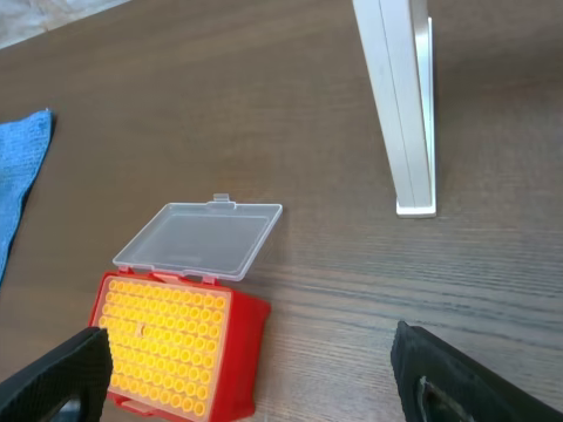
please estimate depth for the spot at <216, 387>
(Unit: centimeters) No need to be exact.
Maybe 23 centimeters.
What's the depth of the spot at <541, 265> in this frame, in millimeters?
Roughly 242 millimeters.
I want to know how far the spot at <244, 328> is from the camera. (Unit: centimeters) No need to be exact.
About 26 centimeters from the camera.
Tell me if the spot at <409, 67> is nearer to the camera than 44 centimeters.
yes
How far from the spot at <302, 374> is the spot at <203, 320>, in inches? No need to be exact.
Best guess: 3 inches.
